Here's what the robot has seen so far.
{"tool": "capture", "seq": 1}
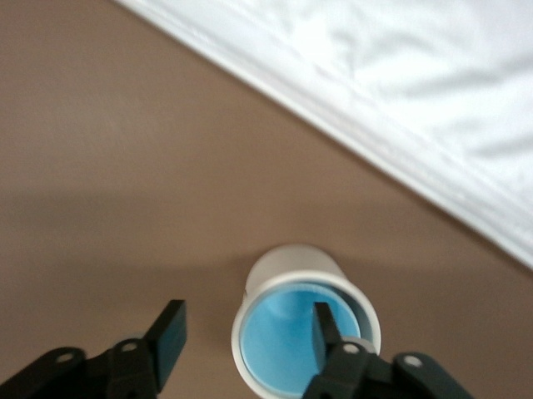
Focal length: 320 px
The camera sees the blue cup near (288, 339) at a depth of 0.25 m.
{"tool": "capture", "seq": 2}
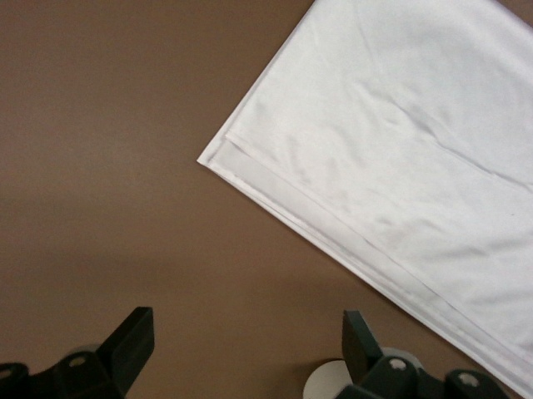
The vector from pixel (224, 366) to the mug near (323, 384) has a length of 0.12 m.
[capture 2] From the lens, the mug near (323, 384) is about 0.35 m away.
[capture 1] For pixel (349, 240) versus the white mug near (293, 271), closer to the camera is the white mug near (293, 271).
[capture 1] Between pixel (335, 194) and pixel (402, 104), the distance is 0.09 m.
